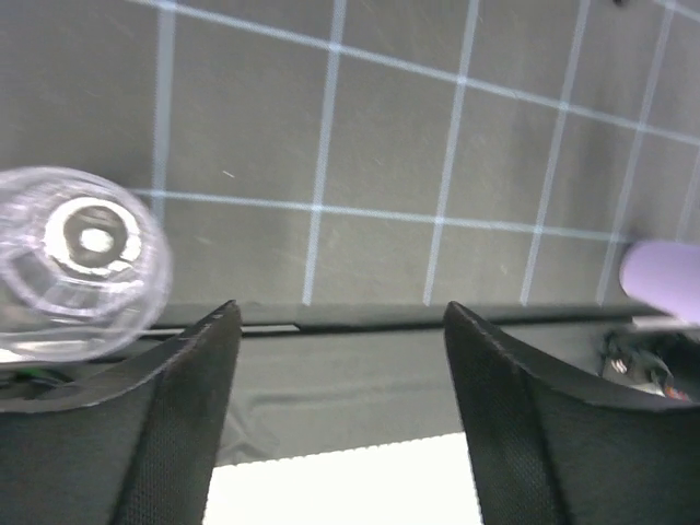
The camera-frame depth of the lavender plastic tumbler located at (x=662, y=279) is 40.4 cm.
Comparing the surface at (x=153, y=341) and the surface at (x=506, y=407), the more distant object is the surface at (x=153, y=341).
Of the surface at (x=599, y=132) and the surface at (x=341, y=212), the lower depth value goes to the surface at (x=341, y=212).
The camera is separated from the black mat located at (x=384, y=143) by 31.4 cm.
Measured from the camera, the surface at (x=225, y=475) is 32.0 cm away.
